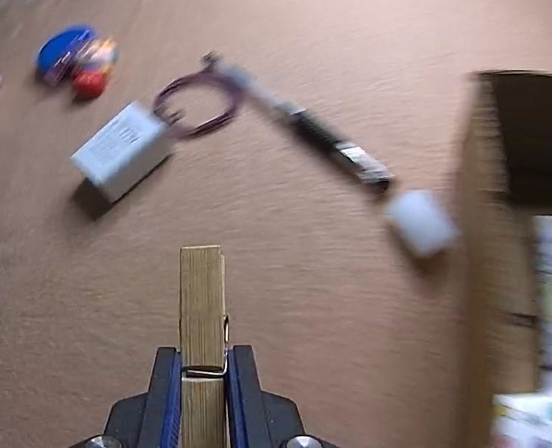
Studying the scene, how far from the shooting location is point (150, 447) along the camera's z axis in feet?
0.241

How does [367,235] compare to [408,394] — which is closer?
[408,394]

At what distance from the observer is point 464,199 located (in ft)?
0.663

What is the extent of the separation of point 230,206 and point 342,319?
3.21 inches

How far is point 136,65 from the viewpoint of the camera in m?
0.296

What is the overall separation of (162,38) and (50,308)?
207 mm

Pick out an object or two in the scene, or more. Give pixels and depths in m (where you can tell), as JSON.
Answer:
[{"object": "pen", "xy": [319, 135], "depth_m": 0.237}, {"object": "purple cable", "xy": [201, 102]}, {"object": "white charger", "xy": [124, 161], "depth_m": 0.228}, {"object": "tan mat", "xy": [54, 396], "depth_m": 0.194}, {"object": "wooden clothespin", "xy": [201, 315], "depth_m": 0.121}, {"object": "small white cap", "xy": [422, 223], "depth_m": 0.203}]

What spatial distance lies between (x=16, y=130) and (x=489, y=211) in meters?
0.303

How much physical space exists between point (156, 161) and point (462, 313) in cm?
17.6

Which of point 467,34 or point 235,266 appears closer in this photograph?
point 235,266

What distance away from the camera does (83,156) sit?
0.234 m

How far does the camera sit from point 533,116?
0.610 feet

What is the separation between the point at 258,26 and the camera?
0.297 meters

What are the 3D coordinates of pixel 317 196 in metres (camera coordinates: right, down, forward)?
(0.021, -0.014, 0.229)

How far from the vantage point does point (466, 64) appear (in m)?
0.259

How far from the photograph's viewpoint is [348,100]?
0.255 metres

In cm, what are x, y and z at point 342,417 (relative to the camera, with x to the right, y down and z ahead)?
(3.0, 8.1, 17.8)

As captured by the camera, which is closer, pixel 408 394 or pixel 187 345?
pixel 187 345
